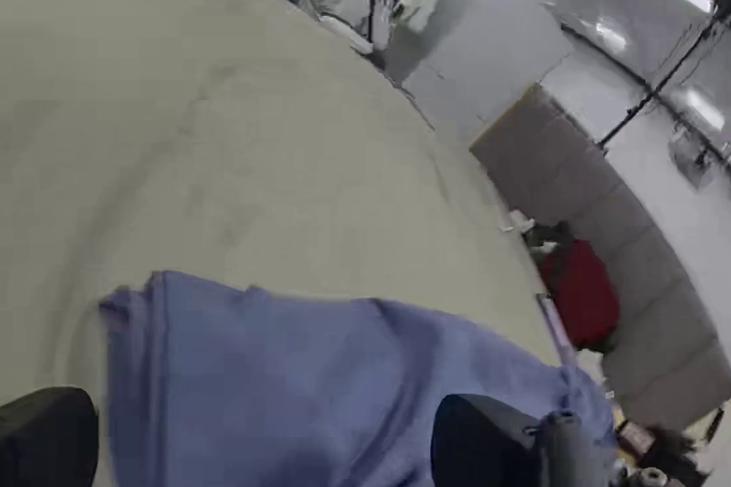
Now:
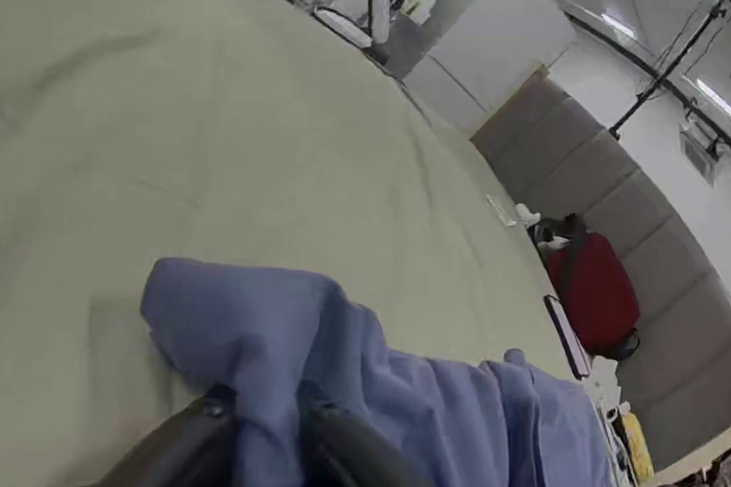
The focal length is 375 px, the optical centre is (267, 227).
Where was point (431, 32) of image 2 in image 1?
[428, 40]
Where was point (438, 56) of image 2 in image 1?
[437, 66]
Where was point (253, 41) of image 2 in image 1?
[298, 57]
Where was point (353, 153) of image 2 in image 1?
[388, 162]
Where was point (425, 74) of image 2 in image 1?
[423, 81]
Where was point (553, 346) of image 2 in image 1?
[546, 342]
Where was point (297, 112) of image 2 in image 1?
[345, 126]
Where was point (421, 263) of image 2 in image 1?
[445, 255]
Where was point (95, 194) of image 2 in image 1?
[245, 189]
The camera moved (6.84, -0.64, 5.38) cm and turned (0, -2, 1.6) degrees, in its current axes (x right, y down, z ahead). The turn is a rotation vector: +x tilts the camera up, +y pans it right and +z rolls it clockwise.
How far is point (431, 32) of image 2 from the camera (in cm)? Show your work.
Match in image 1: (428, 40)
Lens distortion: too large to triangulate
Depth by eye: about 278.5 cm
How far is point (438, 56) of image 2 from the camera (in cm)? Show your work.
Match in image 1: (437, 66)
Lens distortion: too large to triangulate
Depth by eye: about 273.1 cm
